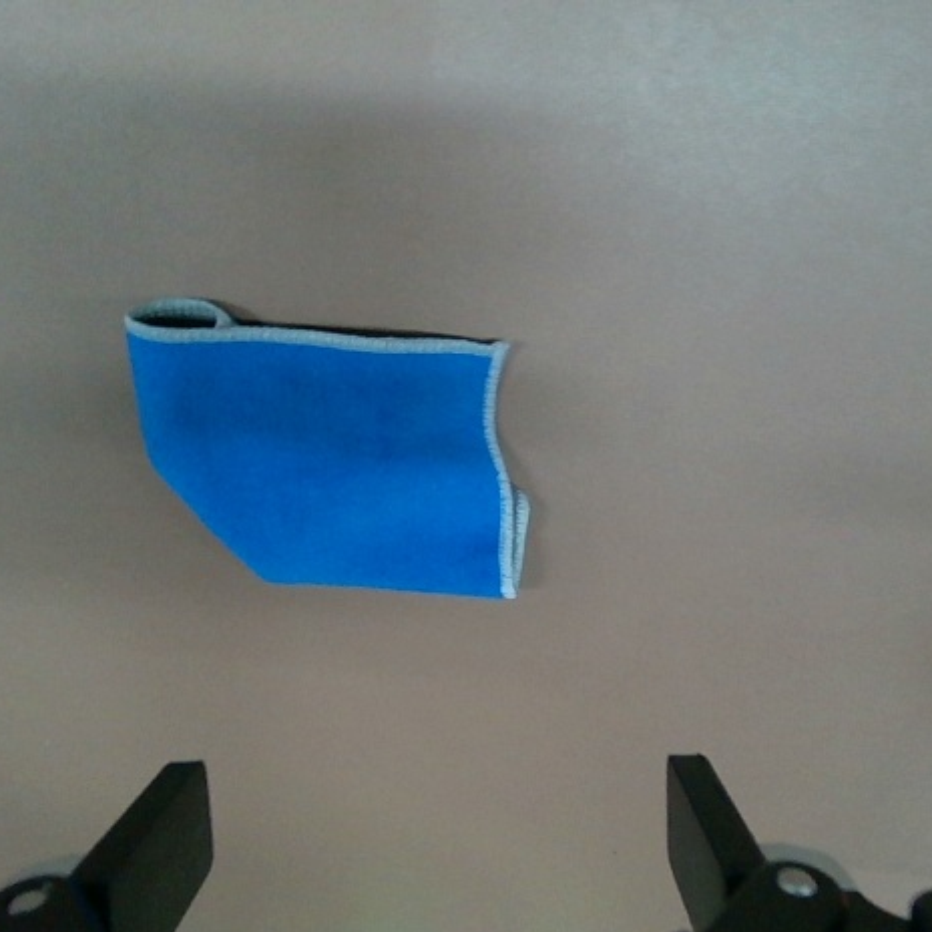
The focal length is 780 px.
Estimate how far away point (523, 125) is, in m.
0.308
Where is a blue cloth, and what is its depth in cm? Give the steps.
Position in the image: (338, 456)
Edge pixels: (143, 428), (508, 476)
Size in the image = sqrt((508 - 143)^2 + (476 - 428)^2) = 368 px
Physical size ≈ 17.0 cm
Depth = focal length * physical size / size in the image = 780 * 17.0 / 368 = 36.0 cm
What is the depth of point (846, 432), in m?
0.356
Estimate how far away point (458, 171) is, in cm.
31.7
